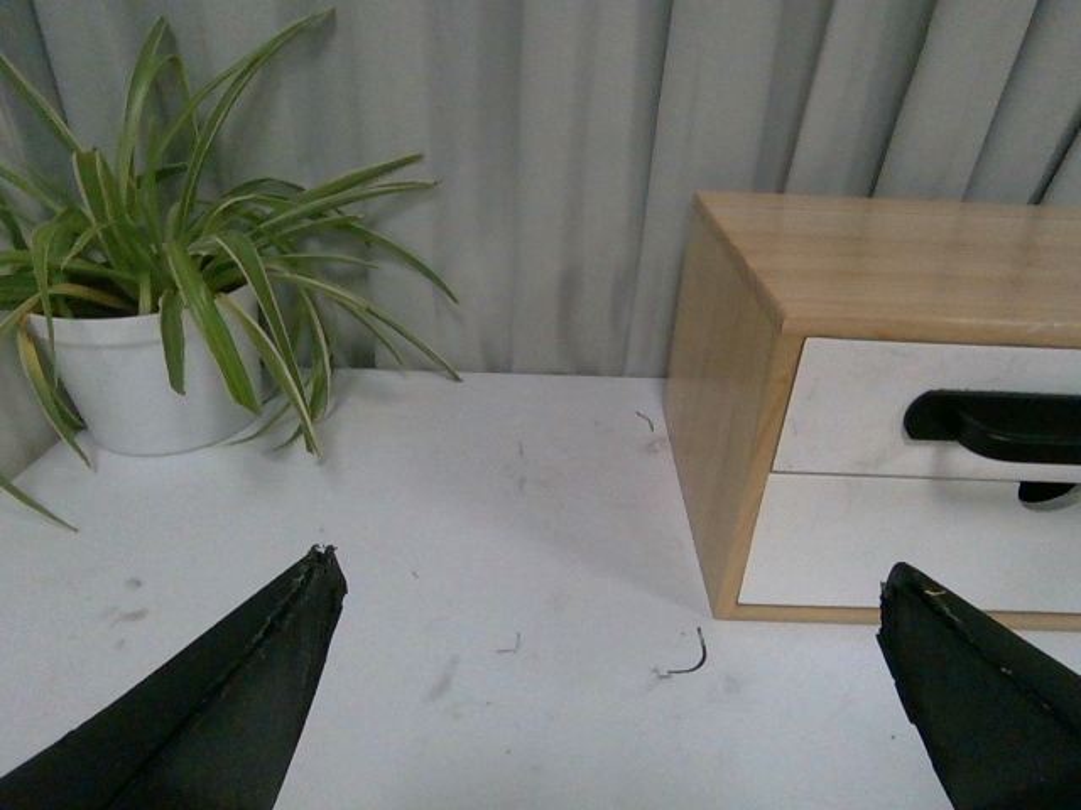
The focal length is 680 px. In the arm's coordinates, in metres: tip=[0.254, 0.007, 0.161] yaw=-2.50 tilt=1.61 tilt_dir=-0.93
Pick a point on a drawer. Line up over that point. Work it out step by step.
Drawer: at (845, 405)
Where the gripper would land: below the picture
Error right in the picture ≈ 0.149 m
Error up in the picture ≈ 0.222 m
Picture right, in the arm's axes = (cos(yaw), sin(yaw)) = (cos(-2.50), sin(-2.50)) = (-0.801, -0.598)
Picture up, in the arm's axes = (-sin(yaw), cos(yaw)) = (0.598, -0.801)
Move = error right × picture right + error up × picture up = 0.149 × (-0.801, -0.598) + 0.222 × (0.598, -0.801) = (0.013, -0.267) m
Target = tip + move = (0.254, 0.007) + (0.013, -0.267) = (0.267, -0.260) m
Distance to move = √(0.013² + (-0.267)²) = 0.267 m
Lined up before moving (within 0.02 m)? 0.267 ≥ 0.02, so no
